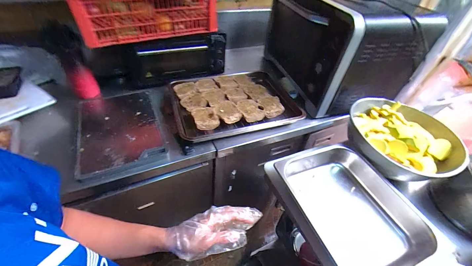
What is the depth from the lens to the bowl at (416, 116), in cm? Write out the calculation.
Edges: (347, 123), (468, 164)
Real size across the view: about 39.2 cm
Size in the image = sqrt((468 - 347)^2 + (164 - 123)^2) = 128 px
Focal length: about 210 px
Distance = focal length * real size / size in the image = 210 * 39.2 / 128 = 64.3 cm
